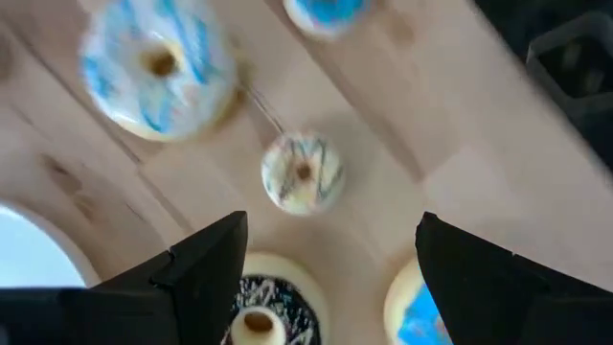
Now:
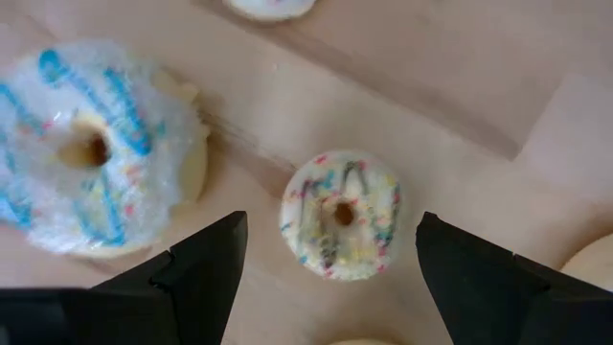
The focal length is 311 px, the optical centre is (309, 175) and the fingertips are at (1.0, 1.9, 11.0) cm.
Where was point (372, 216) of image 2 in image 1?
[319, 178]
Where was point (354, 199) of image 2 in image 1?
[314, 164]
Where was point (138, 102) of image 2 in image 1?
[208, 48]
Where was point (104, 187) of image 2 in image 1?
[165, 90]
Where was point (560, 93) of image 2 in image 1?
[460, 156]
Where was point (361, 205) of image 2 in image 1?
[316, 170]
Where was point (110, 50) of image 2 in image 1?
[204, 10]
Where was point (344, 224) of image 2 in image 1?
[301, 176]
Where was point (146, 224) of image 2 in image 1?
[181, 126]
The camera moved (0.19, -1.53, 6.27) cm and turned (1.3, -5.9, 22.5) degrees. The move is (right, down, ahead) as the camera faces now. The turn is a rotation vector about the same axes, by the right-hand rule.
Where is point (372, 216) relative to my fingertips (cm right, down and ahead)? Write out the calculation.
In image 1: (319, 178)
Lens distortion: small
Corrected for the turn = (319, 178) rotated by (-1.3, 5.9, -22.5) degrees = (352, 175)
Shift in y = 175 - 216 = -41 px
Pixels from centre = 175 - 175 = 0 px
Depth = (focal length * move down - pixels from centre * move ahead) / shift = (311 * (-1.53) - 0 * 6.27) / (-41) = (-475.83 - 0) / (-41) = -475.83 / (-41) = 11.6 cm
Right of the camera = (x - centre x) * depth / focal length = (372 - 309) * 11.6 / 311 = 2.3 cm
Down from the camera = (y - centre y) * depth / focal length = (216 - 175) * 11.6 / 311 = 1.5 cm
From the fingertips = (right, down, depth) - fingertips = (2.3, 1.5, 11.6) - (1.0, 1.9, 11.0) = (1.3, -0.4, 0.6) cm
Between the fingers? maybe
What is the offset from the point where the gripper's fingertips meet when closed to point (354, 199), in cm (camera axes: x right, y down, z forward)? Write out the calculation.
In image 1: (314, 164)
Lens distortion: small
Corrected for the turn = (314, 164) rotated by (-1.3, 5.9, -22.5) degrees = (342, 164)
Shift in y = 164 - 199 = -35 px
Pixels from centre = 164 - 175 = -11 px
Depth = (focal length * move down - pixels from centre * move ahead) / shift = (311 * (-1.53) - (-11) * 6.27) / (-35) = (-475.83 - (-68.97)) / (-35) = -406.86 / (-35) = 11.6 cm
Right of the camera = (x - centre x) * depth / focal length = (354 - 309) * 11.6 / 311 = 1.7 cm
Down from the camera = (y - centre y) * depth / focal length = (199 - 175) * 11.6 / 311 = 0.9 cm
From the fingertips = (right, down, depth) - fingertips = (1.7, 0.9, 11.6) - (1.0, 1.9, 11.0) = (0.7, -1.0, 0.6) cm
Between the fingers? maybe
